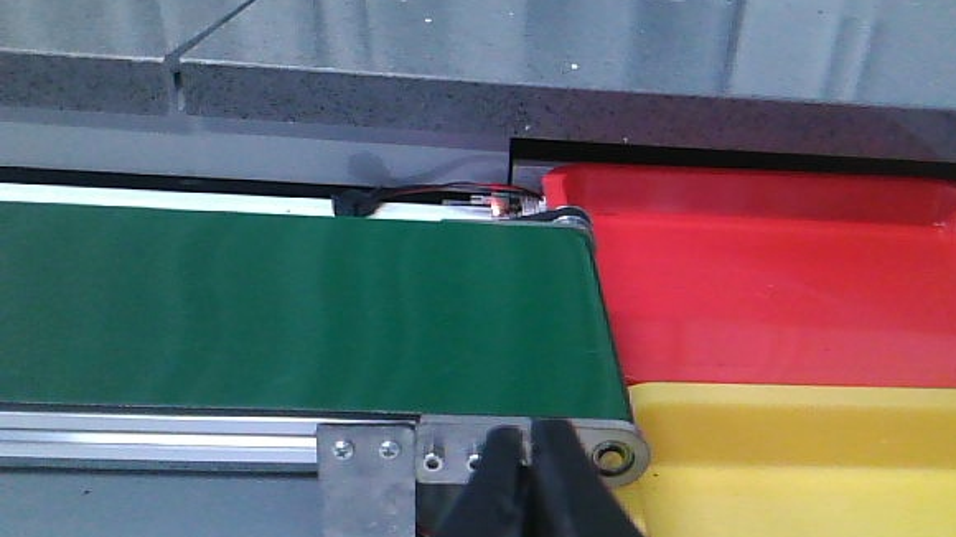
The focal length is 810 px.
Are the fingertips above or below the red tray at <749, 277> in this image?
below
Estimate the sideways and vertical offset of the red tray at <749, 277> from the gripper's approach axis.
14.6 cm right, 12.1 cm down
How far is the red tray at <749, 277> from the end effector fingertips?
43.6 cm
